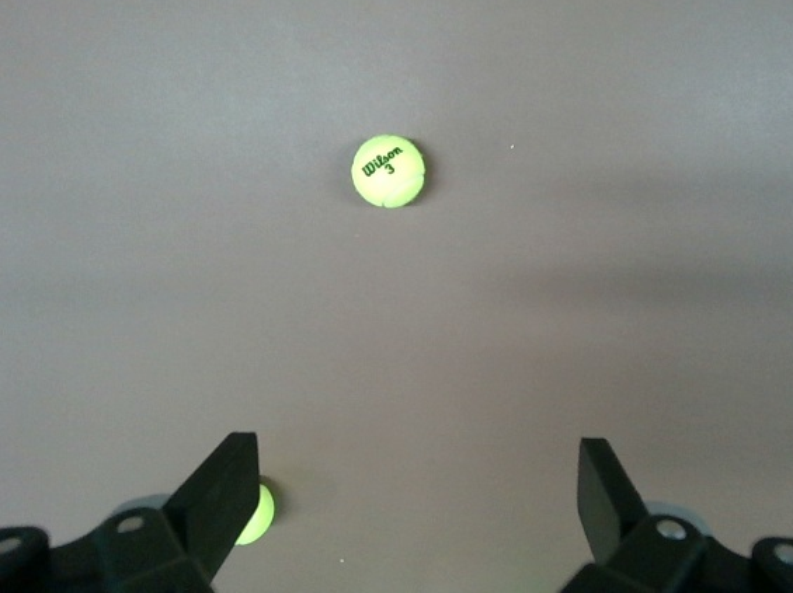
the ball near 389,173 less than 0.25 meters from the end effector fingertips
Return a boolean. false
